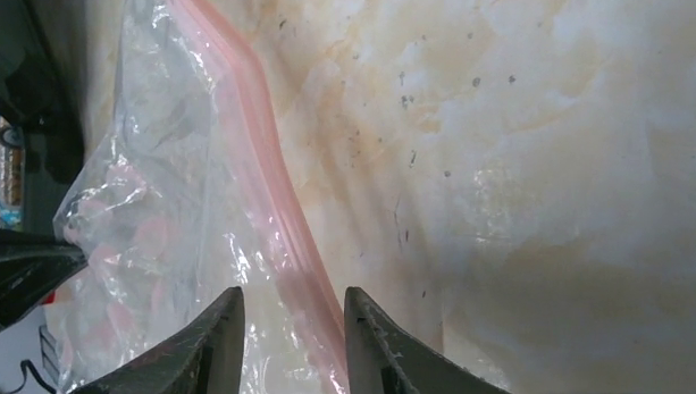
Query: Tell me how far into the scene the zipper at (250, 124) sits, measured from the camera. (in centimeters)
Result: approx. 20.5 cm
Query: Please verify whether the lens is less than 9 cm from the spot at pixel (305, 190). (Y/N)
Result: N
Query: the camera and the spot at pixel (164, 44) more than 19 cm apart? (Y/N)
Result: Y
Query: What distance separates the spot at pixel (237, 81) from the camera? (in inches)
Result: approx. 8.2 in
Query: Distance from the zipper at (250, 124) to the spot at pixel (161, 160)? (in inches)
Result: approx. 4.1 in
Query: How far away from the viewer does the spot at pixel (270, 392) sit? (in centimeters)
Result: approx. 20.6 cm
